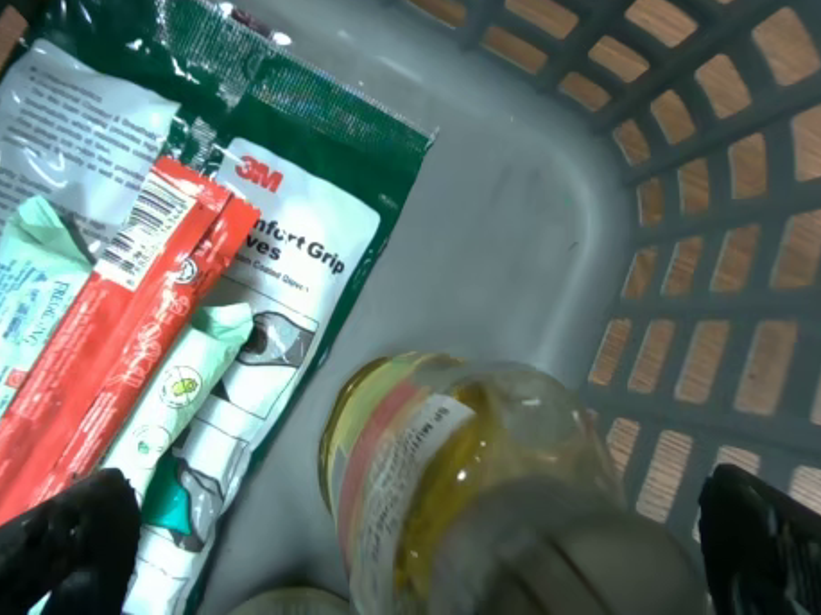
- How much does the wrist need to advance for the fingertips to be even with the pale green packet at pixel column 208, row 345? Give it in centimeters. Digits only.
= 8.4
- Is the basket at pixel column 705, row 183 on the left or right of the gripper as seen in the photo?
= right
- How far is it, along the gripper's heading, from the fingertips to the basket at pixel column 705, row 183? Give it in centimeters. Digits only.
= 12.6
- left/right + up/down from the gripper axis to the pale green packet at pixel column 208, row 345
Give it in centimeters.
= 6.7 to the left, 2.3 down
